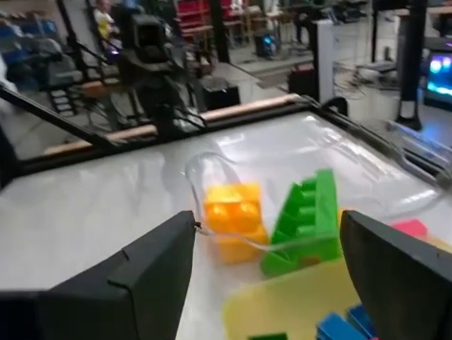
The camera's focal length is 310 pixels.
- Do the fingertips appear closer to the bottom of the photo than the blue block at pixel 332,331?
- no
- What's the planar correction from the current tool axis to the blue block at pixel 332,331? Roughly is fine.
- right: 57 millimetres and down: 130 millimetres
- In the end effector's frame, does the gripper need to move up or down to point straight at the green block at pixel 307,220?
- down
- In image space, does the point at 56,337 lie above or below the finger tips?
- below
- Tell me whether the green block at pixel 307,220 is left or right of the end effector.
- right
